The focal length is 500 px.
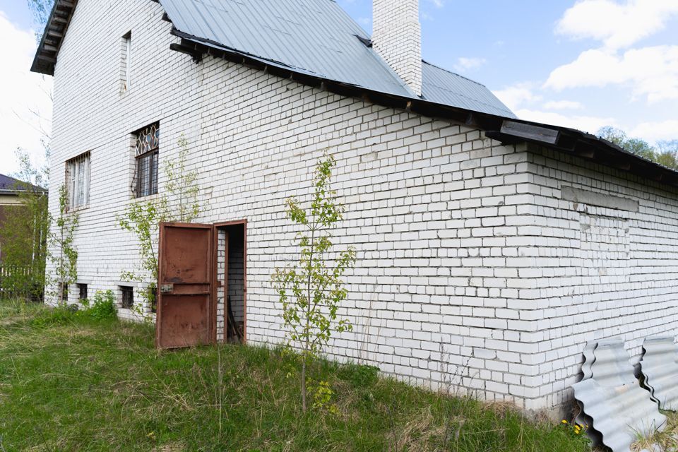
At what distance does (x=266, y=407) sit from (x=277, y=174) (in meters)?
3.28

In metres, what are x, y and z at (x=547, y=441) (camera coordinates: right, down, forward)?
(1.60, 1.65, 3.81)

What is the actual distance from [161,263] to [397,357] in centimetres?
369

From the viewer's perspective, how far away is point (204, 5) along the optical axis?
9109 mm

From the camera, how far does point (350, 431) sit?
13.2 ft

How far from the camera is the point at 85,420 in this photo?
4.39m

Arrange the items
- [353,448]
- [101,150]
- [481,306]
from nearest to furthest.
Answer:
[353,448] < [481,306] < [101,150]

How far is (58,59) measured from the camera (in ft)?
44.6

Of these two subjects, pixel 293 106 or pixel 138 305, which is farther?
pixel 138 305

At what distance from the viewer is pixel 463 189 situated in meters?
4.73

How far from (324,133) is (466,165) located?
2104 mm

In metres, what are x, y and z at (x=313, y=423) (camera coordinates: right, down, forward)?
(-0.21, 1.64, 4.12)

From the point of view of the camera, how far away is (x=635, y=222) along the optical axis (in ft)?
19.2

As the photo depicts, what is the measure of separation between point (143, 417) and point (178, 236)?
3352 mm

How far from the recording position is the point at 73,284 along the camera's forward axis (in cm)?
1185

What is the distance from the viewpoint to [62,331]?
27.8ft

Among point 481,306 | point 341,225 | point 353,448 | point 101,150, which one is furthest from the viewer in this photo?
point 101,150

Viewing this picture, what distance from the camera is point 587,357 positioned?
480 centimetres

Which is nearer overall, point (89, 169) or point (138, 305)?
point (138, 305)

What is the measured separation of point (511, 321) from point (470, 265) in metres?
0.63

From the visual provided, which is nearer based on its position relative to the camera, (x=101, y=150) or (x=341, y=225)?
(x=341, y=225)

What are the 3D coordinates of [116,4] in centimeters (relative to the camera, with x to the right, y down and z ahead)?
(-496, -493, 1104)

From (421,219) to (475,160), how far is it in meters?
0.83
